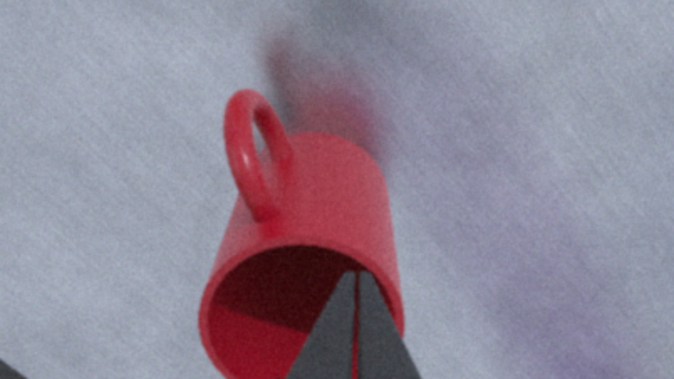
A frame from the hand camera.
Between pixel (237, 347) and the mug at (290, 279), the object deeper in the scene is the mug at (290, 279).
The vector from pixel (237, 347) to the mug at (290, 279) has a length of 0.068 metres.
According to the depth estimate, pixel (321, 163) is 0.271 metres from the camera.
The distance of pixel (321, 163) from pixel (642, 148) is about 0.151 metres.
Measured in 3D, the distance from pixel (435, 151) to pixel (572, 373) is 0.151 metres.
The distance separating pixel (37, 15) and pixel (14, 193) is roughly 0.083 metres.
